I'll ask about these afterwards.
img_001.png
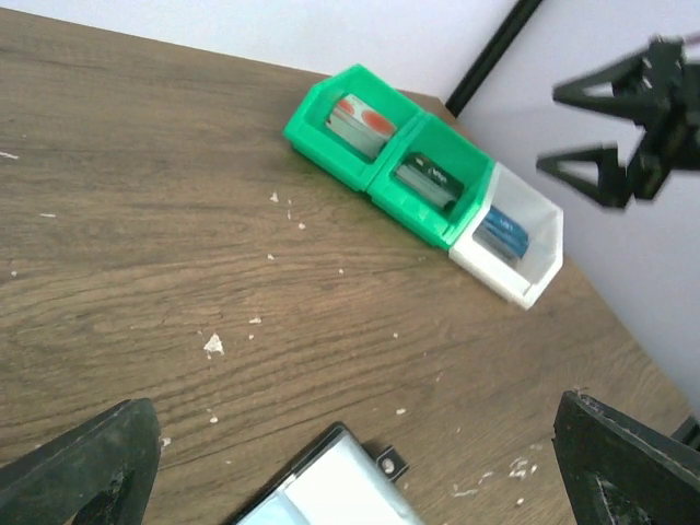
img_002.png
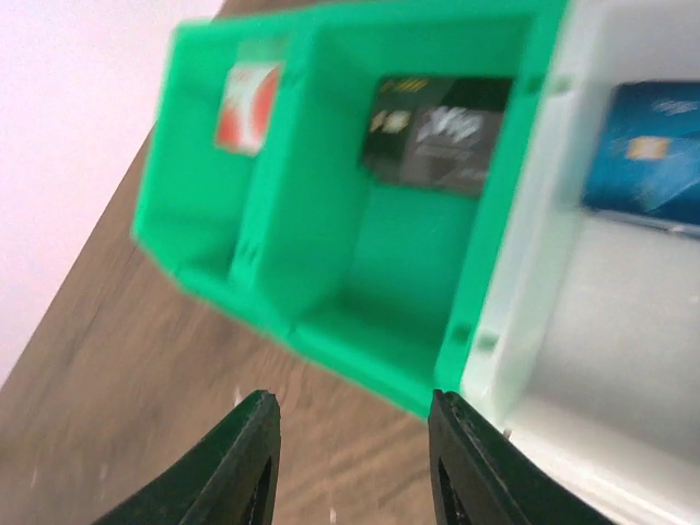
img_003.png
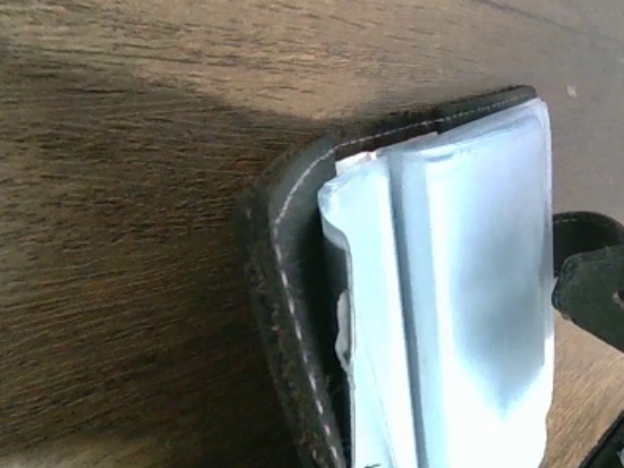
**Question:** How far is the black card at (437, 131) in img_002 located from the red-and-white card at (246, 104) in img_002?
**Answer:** 138 mm

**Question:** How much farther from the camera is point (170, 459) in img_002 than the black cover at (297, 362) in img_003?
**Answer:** 287 mm

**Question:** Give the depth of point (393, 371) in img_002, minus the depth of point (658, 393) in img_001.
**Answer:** -377 mm

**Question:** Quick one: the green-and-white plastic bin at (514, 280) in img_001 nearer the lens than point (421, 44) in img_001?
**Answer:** Yes

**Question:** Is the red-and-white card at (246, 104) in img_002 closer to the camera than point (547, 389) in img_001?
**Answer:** Yes

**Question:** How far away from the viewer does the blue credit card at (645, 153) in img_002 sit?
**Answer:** 166 mm

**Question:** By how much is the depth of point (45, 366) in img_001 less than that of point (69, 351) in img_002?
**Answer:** 236 mm

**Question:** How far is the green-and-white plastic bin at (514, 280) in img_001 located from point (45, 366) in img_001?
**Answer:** 460 mm

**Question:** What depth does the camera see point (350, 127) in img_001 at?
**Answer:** 591 mm

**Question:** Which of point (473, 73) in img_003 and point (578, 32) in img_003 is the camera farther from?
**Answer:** Point (578, 32) in img_003

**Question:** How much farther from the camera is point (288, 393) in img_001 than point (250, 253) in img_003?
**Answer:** 238 mm

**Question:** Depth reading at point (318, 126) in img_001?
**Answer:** 583 mm

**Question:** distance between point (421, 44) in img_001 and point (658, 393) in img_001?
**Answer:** 668 mm

